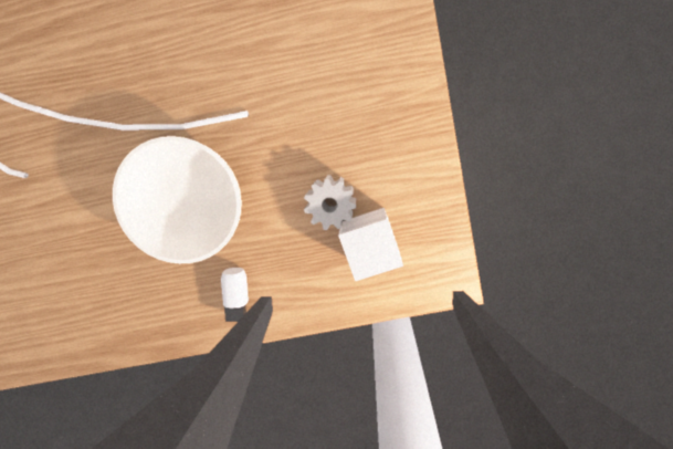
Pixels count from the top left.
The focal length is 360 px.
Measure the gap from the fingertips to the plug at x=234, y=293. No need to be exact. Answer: roughly 18cm
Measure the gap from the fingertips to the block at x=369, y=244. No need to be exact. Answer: roughly 11cm
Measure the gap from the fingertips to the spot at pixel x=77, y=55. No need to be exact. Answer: roughly 32cm
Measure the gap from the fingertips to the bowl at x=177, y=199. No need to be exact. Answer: roughly 22cm
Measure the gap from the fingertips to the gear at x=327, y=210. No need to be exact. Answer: roughly 14cm
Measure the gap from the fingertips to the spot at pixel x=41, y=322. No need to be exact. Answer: roughly 36cm
